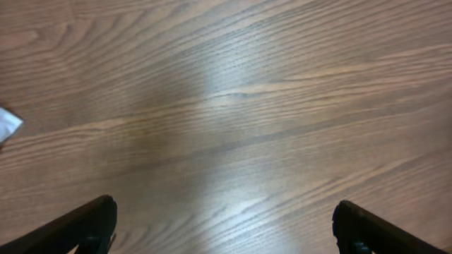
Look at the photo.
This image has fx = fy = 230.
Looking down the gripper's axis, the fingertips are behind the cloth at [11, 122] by 18.0 cm.
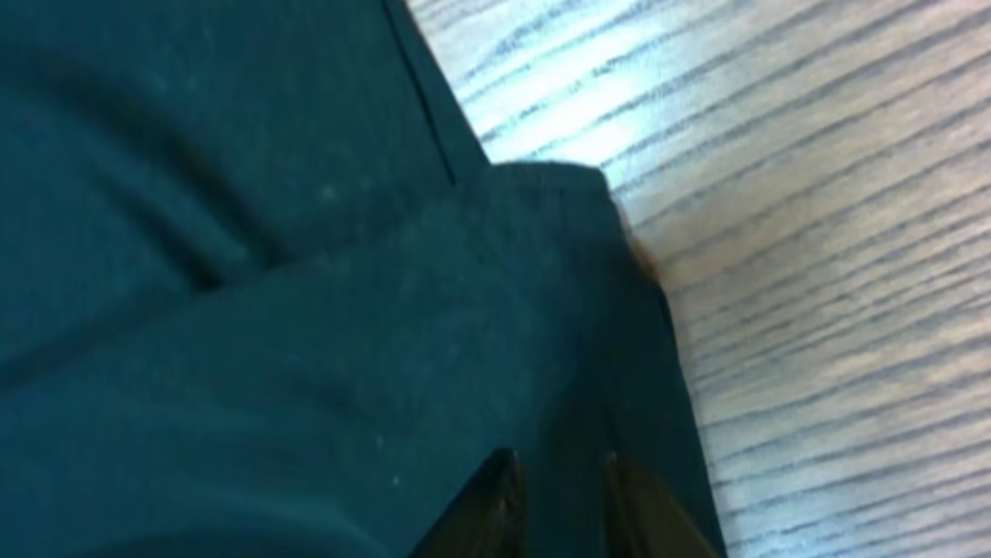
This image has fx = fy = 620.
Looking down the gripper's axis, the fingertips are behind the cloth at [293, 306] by 8.7 cm.
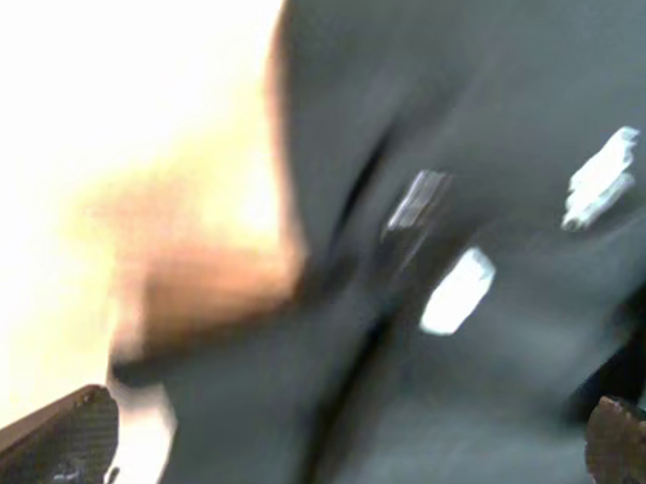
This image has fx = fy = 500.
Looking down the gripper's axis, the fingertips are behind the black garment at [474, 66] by 11.8 cm.
